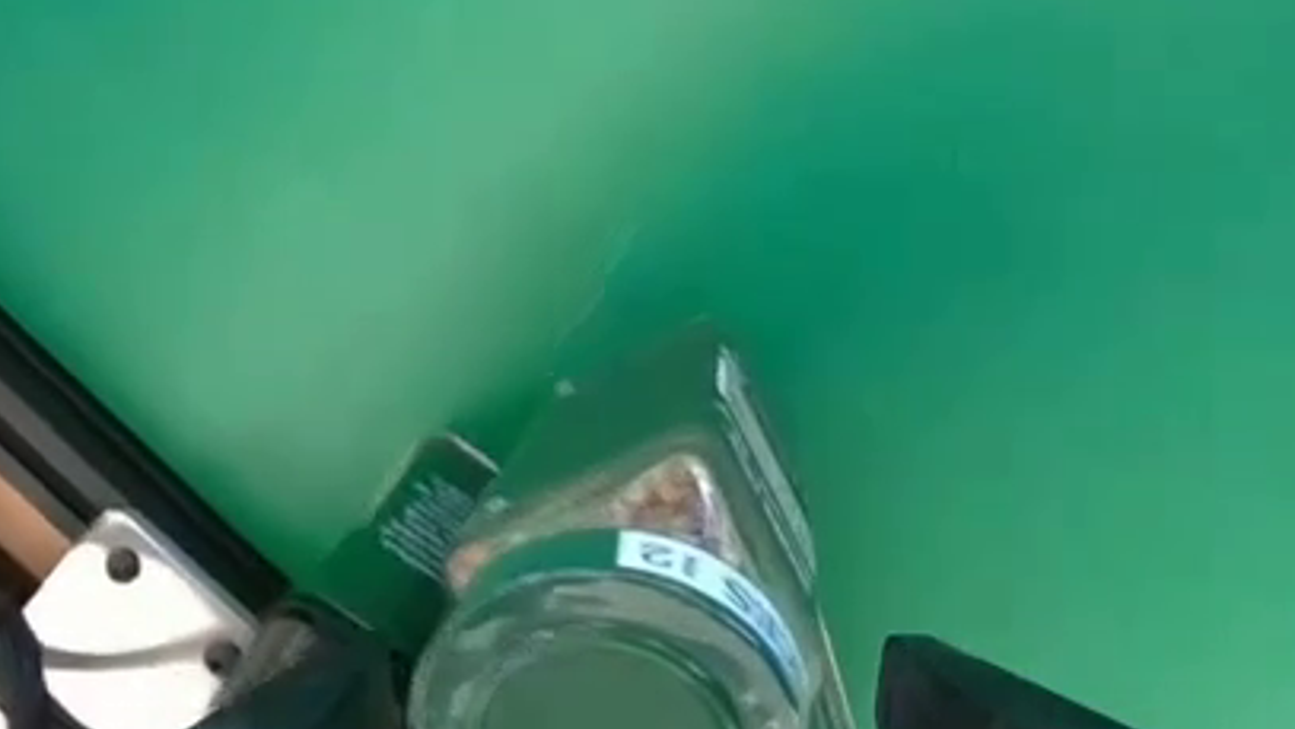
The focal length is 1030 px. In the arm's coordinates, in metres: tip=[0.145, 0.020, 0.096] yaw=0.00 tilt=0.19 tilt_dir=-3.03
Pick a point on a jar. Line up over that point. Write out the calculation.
Jar: pixel (622, 676)
Going straight down, the gripper lands at: (612, 659)
Offset right in the image ≈ 0.001 m
Offset up in the image ≈ -0.002 m
Image right, in the arm's axes = (cos(yaw), sin(yaw)) = (cos(0.00), sin(0.00)) = (1.000, 0.000)
Image up, in the arm's axes = (-sin(yaw), cos(yaw)) = (0.000, 1.000)
Move = offset right × image right + offset up × image up = 0.001 × (1.000, 0.000) + (-0.002) × (0.000, 1.000) = (0.001, -0.002) m
Goal = tip + move = (0.145, 0.020) + (0.001, -0.002) = (0.146, 0.018) m
Distance to move = √(0.001² + (-0.002)²) = 0.002 m
Lined up already (within 0.02 m)? 0.002 < 0.02, so yes
